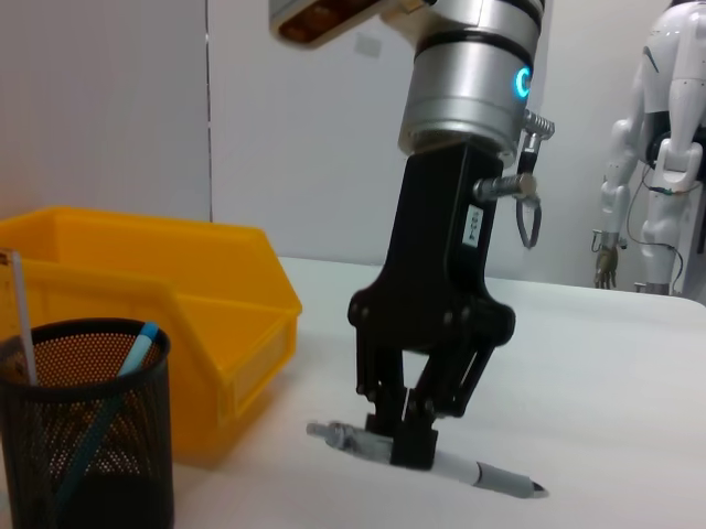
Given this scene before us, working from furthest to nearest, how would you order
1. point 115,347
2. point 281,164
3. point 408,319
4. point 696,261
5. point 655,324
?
1. point 696,261
2. point 281,164
3. point 655,324
4. point 115,347
5. point 408,319

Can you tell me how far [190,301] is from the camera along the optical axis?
535 millimetres

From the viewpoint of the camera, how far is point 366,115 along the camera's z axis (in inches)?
32.08

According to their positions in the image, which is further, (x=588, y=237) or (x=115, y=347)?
(x=588, y=237)

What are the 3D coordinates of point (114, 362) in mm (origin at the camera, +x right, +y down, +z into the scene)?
(-126, 52, 370)

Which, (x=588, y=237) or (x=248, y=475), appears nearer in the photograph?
(x=248, y=475)

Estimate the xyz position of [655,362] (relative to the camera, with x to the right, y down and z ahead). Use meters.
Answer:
(0.274, 0.084, 0.600)

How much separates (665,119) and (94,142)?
174.5cm

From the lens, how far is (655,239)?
1749 mm

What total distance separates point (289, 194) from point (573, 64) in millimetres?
1807

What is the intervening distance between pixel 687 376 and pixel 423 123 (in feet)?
1.25

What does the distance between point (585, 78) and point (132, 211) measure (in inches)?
79.61

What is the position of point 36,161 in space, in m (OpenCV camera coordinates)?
(-0.247, -0.085, 0.544)

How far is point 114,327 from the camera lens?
1.207 ft

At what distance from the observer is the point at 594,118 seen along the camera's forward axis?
7.691ft

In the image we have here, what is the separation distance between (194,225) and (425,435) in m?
0.28

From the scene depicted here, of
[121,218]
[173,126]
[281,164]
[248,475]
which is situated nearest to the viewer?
[248,475]

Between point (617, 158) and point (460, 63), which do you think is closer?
point (460, 63)

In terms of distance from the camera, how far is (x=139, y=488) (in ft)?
1.07

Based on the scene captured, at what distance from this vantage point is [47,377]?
35.8 cm

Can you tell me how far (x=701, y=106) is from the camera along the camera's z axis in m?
1.69

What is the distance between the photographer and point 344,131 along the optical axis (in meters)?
0.82

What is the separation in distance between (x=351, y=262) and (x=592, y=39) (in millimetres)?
1798
